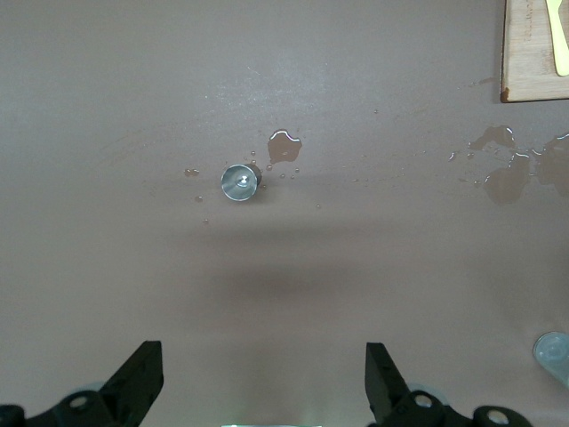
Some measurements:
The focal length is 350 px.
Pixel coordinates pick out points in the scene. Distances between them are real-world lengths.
Q1. Length of the straight line joining the spot at pixel (186, 336) and the spot at pixel (223, 151)?
A1. roughly 0.345 meters

Q2. Length of the straight line joining the spot at pixel (165, 172) and the spot at pixel (367, 189)?
A2. roughly 0.338 meters

Q3. Length of the straight line joining the spot at pixel (125, 259) and the spot at pixel (285, 397)?
A3. roughly 0.394 meters

Q4. How far is the spot at pixel (367, 189) from me, looking through this camera?
A4. roughly 0.575 meters

Q5. Depth to the spot at pixel (165, 172), please.
A5. roughly 0.573 meters

Q6. How far off is the spot at pixel (186, 336) from whoever took this picture?
A6. roughly 0.633 meters

